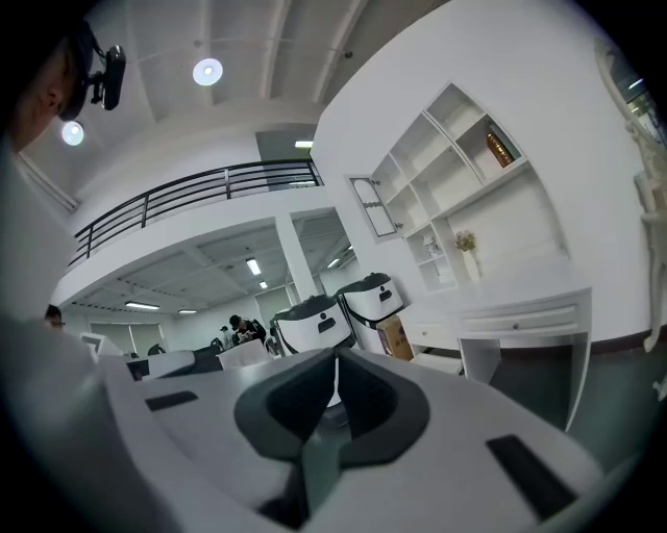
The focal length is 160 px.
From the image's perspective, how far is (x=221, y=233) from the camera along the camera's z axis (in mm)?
1929

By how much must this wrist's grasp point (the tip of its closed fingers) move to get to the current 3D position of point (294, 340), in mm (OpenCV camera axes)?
(-311, 501, 1033)

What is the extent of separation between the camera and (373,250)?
2006mm

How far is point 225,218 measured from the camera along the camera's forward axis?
1868 mm

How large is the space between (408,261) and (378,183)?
831mm

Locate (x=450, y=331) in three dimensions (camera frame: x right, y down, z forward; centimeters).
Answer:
(60.5, 32.6, 68.8)

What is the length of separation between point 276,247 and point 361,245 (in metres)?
2.184

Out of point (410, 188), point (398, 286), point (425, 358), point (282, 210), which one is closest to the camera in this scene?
point (425, 358)

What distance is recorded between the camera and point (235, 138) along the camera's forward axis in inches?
99.92

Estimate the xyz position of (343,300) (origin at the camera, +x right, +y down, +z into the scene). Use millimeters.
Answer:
(84, 326, 1637)

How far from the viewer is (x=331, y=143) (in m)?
2.027

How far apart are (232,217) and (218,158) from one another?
1742 millimetres

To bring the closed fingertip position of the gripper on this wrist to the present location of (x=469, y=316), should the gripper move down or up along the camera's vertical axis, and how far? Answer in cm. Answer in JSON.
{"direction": "down", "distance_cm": 16.7}

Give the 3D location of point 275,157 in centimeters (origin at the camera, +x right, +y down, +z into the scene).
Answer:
(-160.9, -301.7, 357.2)

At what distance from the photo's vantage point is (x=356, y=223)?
2157 millimetres

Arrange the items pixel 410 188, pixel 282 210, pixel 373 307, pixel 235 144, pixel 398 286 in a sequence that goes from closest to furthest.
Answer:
1. pixel 410 188
2. pixel 373 307
3. pixel 398 286
4. pixel 282 210
5. pixel 235 144

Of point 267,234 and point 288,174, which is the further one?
point 267,234

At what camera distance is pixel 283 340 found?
3.981 ft

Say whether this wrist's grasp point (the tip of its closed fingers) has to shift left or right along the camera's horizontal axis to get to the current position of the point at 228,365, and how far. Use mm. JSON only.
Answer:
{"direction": "left", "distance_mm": 1003}

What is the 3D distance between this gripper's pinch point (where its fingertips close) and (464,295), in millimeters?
1033

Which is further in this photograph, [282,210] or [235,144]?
[235,144]

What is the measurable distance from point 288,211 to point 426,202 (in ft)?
6.144

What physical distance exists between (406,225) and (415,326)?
2.794ft

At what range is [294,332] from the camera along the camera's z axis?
1.141 m

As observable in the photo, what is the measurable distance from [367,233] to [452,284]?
1.245m

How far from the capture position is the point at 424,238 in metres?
1.118

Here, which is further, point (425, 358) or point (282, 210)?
point (282, 210)
